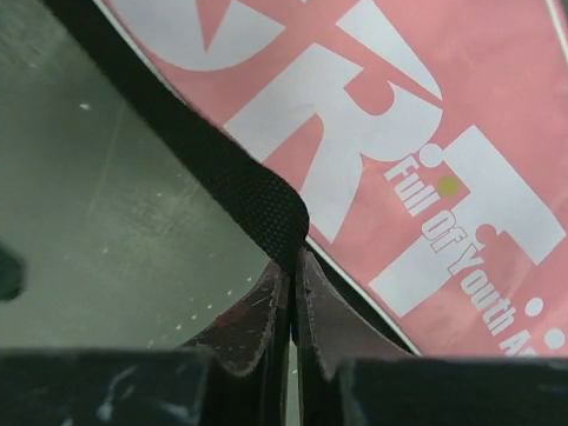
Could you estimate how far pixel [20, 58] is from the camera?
262 mm
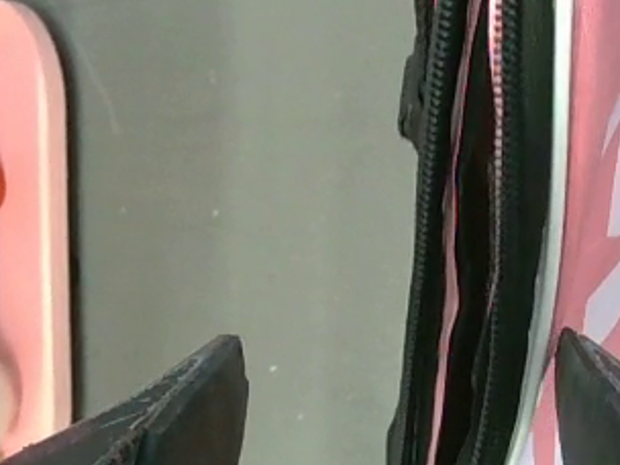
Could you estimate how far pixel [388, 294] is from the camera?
428 mm
